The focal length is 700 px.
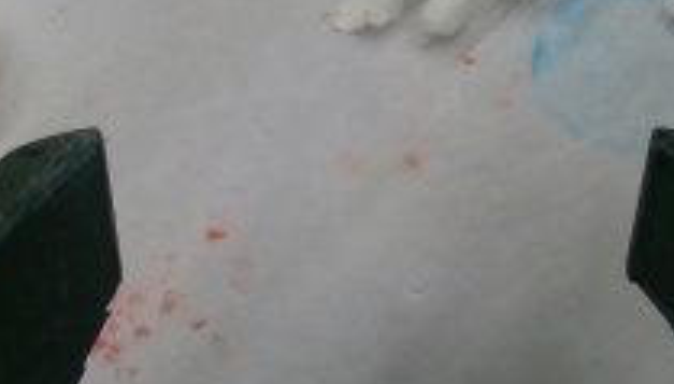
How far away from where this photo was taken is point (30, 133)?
0.621 ft

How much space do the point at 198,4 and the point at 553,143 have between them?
0.357 ft

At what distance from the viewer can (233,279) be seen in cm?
14.6

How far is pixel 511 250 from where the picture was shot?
13.2 centimetres

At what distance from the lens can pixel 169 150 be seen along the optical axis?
17.2cm

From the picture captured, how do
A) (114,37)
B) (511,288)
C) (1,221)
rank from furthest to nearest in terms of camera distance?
(114,37), (511,288), (1,221)

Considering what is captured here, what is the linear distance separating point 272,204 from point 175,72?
5.5 centimetres

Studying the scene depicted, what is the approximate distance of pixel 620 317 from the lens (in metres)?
0.120

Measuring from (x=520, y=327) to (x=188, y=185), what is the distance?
0.270ft

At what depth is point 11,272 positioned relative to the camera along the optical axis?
0.247 ft

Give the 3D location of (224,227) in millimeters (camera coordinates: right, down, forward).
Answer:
(-25, 8, 154)

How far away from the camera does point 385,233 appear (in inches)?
5.59

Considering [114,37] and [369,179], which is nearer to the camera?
[369,179]

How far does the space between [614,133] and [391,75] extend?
5.1 cm

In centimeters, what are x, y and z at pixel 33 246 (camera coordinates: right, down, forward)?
(-3.5, 0.6, 8.1)

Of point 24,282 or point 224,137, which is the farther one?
point 224,137

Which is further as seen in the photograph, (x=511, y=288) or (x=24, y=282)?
(x=511, y=288)

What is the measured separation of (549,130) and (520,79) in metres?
0.015

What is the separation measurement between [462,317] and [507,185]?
29 millimetres

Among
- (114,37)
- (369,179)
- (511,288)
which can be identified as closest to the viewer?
(511,288)

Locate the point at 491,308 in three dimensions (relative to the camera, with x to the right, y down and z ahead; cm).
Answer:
(2.8, 2.1, 12.7)

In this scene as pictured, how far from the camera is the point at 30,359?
0.078 meters

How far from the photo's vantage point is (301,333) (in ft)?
0.444
